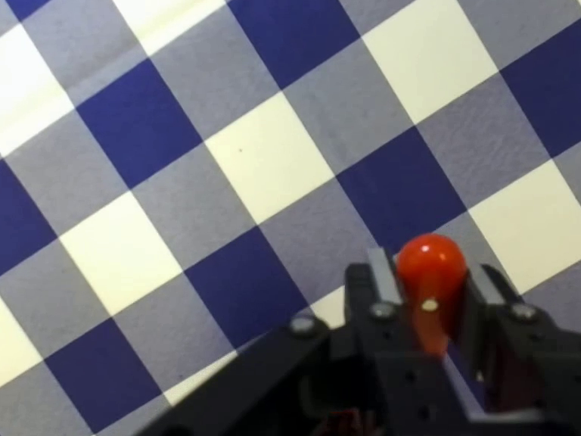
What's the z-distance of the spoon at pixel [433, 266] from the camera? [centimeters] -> 15.4
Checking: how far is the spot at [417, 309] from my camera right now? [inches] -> 6.2
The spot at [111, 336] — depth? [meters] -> 0.260
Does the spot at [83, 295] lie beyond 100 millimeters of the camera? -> Yes
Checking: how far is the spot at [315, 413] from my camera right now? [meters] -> 0.119
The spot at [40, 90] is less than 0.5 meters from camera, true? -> Yes
